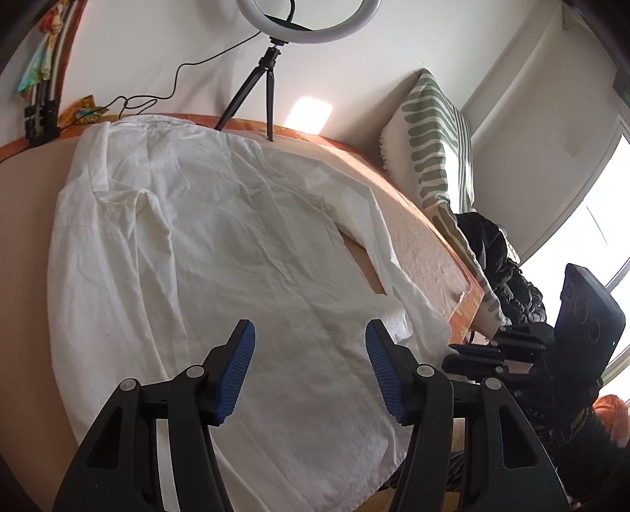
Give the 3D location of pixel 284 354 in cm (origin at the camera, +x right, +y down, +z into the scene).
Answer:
(-2.1, 7.6, 18.5)

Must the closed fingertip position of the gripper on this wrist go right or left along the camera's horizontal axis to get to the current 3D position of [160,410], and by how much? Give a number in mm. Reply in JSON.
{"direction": "left", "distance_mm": 51}

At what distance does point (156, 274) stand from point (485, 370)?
0.288 metres

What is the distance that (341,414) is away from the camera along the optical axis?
17.1 centimetres

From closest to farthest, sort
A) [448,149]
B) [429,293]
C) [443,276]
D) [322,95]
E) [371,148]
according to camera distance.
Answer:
1. [429,293]
2. [443,276]
3. [322,95]
4. [448,149]
5. [371,148]

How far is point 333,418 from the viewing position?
0.543ft

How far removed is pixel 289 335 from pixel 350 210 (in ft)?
0.663

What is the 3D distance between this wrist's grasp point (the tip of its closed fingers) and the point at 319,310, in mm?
96

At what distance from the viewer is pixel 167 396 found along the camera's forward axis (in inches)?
2.47

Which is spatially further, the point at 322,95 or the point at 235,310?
the point at 322,95

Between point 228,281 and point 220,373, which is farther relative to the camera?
point 228,281

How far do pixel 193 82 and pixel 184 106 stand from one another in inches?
2.30

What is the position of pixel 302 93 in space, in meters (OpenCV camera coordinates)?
(-0.019, -0.427, 0.510)

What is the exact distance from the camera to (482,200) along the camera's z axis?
1.171m

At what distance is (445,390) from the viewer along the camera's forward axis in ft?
0.200

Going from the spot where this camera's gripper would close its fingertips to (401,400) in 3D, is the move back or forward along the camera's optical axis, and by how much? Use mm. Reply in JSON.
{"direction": "back", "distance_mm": 64}

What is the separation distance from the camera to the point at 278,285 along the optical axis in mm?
227

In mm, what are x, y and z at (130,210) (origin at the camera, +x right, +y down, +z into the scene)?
(-163, -46, 172)

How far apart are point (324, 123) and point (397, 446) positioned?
29.30 inches

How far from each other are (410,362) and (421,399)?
19mm

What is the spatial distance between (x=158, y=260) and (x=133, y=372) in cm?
9.5

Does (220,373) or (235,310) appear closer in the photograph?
(220,373)

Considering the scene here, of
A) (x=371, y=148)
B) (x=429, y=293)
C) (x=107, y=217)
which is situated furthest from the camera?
(x=371, y=148)

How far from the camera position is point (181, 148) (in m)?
0.289

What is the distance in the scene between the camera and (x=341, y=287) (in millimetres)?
264

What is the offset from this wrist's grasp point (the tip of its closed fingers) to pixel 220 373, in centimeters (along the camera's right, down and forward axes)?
(-3.1, 0.4, -5.7)

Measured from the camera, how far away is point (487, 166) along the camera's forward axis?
1088mm
